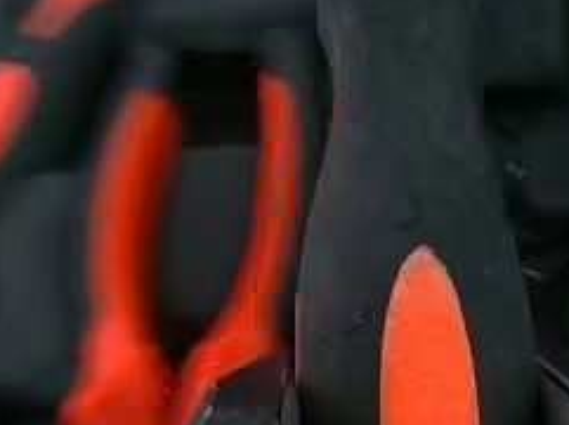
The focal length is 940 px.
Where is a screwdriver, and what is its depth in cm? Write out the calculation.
Location: (414, 324)
Edges: (301, 273), (520, 269)
Apparent size = sqrt((520 - 301)^2 + (273 - 269)^2) = 219 px
Physical size ≈ 2.1 cm
Depth = focal length * physical size / apparent size = 940 * 2.1 / 219 = 9.0 cm
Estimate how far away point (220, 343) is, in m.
0.173
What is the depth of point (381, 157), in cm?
9.2
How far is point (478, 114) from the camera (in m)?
0.099
